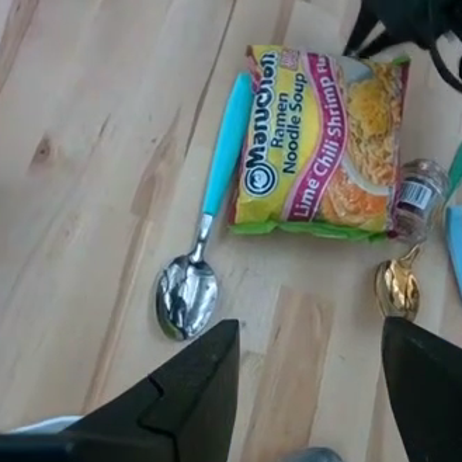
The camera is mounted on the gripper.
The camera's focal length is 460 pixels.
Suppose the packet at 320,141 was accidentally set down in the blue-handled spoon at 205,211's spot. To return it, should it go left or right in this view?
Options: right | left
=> right
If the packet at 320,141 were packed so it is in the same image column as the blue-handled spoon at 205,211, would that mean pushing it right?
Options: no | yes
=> no
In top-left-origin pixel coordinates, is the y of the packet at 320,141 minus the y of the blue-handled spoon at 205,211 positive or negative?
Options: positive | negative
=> negative
